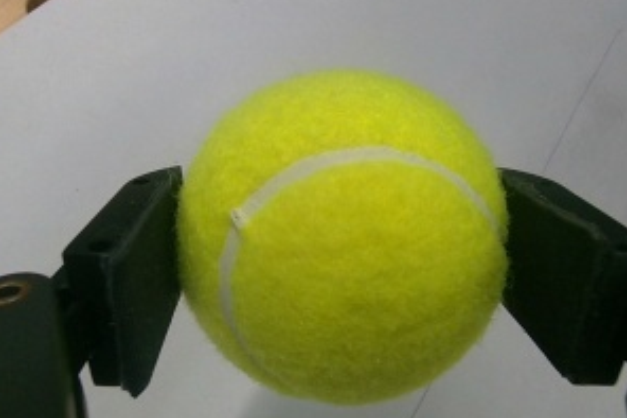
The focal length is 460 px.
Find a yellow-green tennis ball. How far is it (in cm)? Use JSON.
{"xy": [342, 209], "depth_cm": 7.9}
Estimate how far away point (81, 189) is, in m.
0.23
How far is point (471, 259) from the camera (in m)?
0.09
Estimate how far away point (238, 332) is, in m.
0.09
